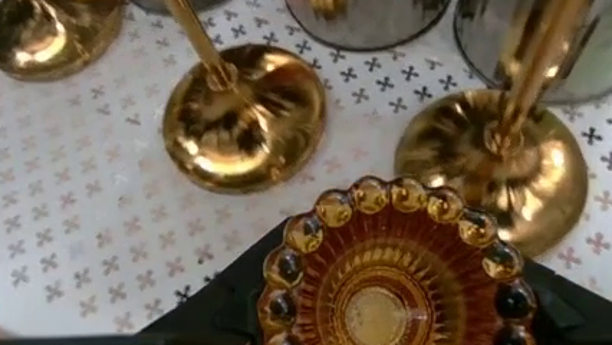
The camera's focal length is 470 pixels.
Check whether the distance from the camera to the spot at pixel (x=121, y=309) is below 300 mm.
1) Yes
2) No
1
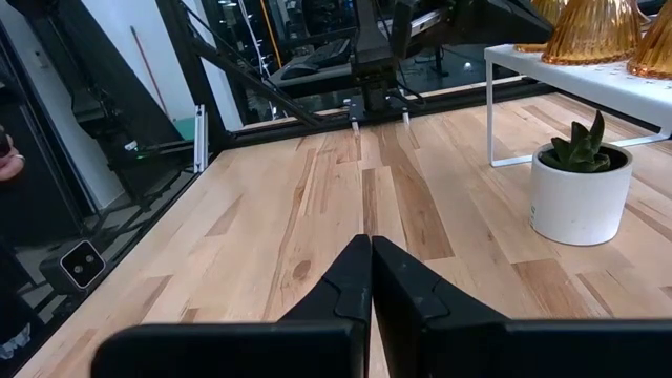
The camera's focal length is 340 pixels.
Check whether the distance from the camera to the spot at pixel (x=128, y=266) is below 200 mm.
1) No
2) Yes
1
